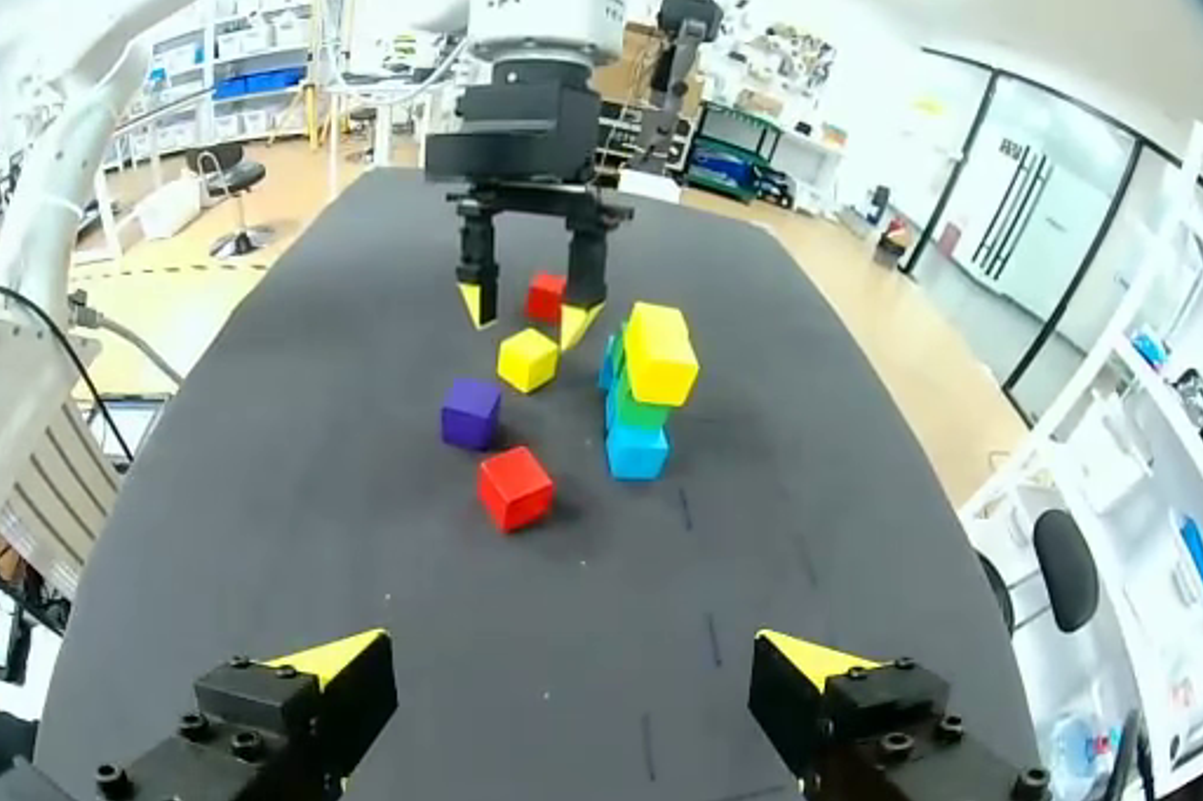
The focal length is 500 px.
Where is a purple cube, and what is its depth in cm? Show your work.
Location: (468, 416)
Edges: (467, 446), (473, 381)
Apparent span = sqrt((473 - 467)^2 + (446 - 381)^2) = 65 px
True span: about 4.1 cm
Depth = focal length * true span / apparent span = 500 * 4.1 / 65 = 31.5 cm
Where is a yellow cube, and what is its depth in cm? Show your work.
Location: (525, 358)
Edges: (499, 360), (558, 360)
Apparent span = 558 - 499 = 59 px
True span: about 4.2 cm
Depth = focal length * true span / apparent span = 500 * 4.2 / 59 = 35.6 cm
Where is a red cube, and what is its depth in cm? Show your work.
Location: (515, 487)
Edges: (498, 456), (532, 523)
Apparent span = sqrt((532 - 498)^2 + (523 - 456)^2) = 75 px
True span: about 4.2 cm
Depth = focal length * true span / apparent span = 500 * 4.2 / 75 = 28.0 cm
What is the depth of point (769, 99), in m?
3.338
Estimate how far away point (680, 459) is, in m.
0.342
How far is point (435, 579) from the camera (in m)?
0.247
